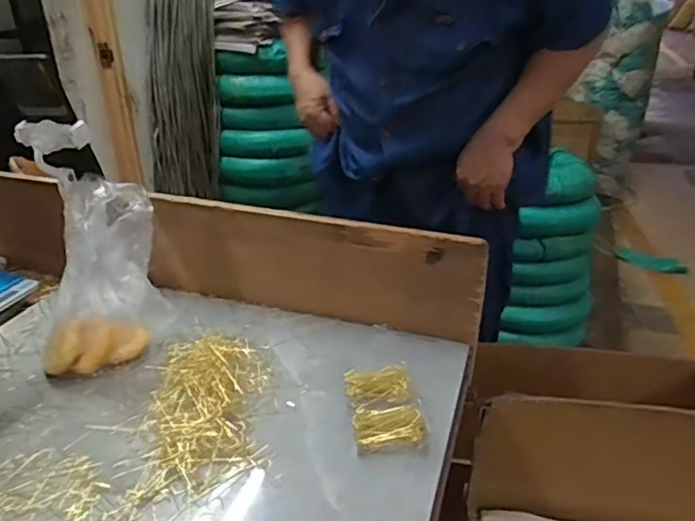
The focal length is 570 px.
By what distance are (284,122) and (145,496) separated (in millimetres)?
1447

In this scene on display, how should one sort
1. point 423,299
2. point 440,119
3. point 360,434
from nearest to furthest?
point 360,434
point 423,299
point 440,119

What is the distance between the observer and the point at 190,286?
85.9cm

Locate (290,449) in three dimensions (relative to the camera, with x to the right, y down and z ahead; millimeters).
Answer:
(-57, 189, 576)

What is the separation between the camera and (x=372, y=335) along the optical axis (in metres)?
0.75

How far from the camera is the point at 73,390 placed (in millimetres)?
659

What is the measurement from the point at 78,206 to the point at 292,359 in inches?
12.21

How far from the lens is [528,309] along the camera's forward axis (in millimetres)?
1693

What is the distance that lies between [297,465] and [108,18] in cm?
143.9

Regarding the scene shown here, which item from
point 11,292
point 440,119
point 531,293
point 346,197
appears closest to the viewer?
point 11,292

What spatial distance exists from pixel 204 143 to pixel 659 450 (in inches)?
58.53

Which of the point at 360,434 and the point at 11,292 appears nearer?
the point at 360,434

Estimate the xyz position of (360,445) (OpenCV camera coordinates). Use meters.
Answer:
(0.013, 0.185, 0.572)

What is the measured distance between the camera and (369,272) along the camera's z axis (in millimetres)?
765

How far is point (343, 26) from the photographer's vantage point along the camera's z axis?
1.01 m

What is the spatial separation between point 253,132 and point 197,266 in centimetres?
102.2

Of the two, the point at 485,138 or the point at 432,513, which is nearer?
the point at 432,513

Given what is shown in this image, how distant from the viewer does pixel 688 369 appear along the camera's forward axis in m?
1.14

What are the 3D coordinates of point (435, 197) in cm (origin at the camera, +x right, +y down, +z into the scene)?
(16.1, -11.4, 104.5)

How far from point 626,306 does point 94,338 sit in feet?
8.13

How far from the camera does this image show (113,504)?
1.686 ft

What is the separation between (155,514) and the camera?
1.659 feet

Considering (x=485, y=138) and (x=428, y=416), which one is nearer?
(x=428, y=416)
